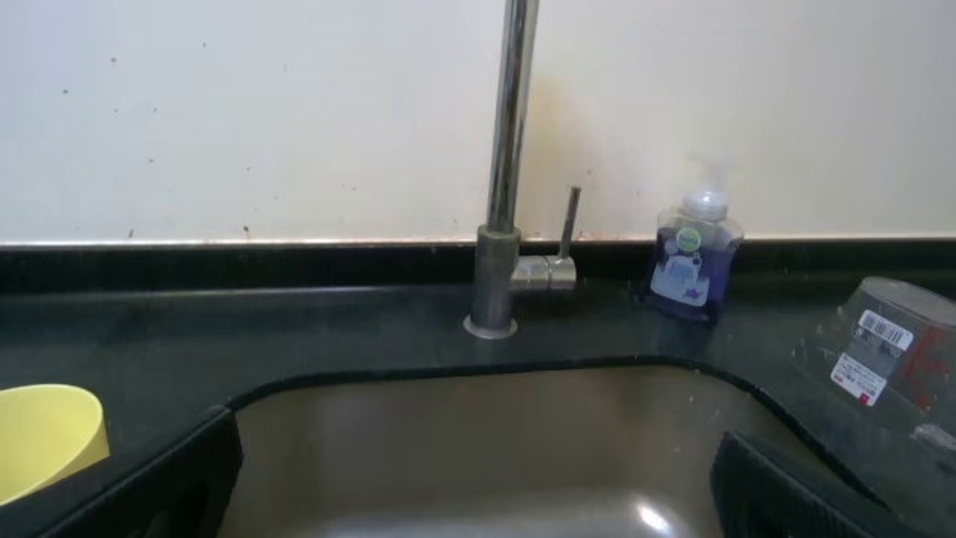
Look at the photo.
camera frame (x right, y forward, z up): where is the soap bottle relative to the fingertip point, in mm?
(214, 373, 66)
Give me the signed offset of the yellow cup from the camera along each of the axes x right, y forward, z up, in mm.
(-202, 231, -66)
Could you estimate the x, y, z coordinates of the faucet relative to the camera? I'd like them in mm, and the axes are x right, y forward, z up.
(29, 421, 0)
